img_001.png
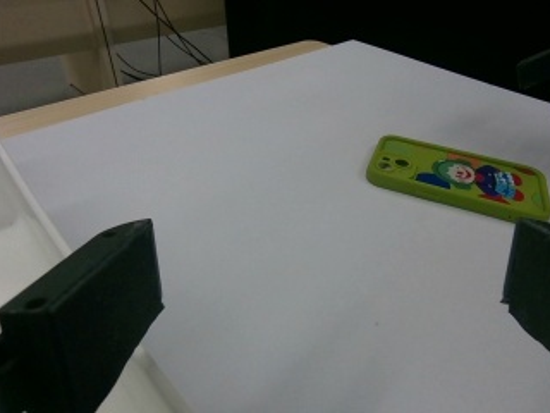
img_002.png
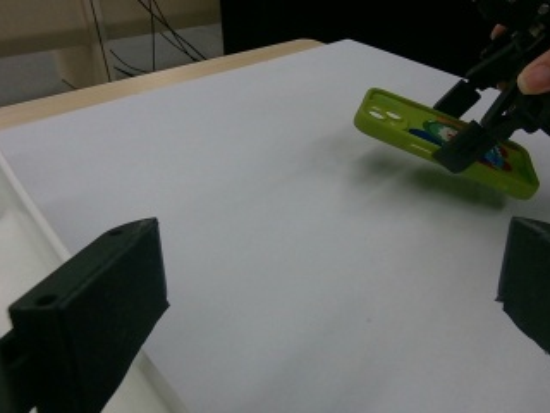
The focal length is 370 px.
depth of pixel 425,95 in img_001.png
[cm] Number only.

48.4

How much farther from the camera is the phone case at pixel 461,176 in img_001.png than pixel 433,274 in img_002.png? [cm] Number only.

7.4

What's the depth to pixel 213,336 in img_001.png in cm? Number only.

21.0

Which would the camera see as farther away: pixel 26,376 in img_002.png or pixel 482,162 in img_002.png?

pixel 482,162 in img_002.png

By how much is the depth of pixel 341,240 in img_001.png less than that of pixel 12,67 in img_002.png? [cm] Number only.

188.4

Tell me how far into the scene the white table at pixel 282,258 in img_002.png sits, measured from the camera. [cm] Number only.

25.7

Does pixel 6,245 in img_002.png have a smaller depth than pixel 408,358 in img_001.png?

No

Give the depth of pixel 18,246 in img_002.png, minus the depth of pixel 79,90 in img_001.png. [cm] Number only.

-175.6

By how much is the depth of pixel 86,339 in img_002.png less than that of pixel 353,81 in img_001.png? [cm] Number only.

45.0

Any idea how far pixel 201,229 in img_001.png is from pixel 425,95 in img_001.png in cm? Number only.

36.6

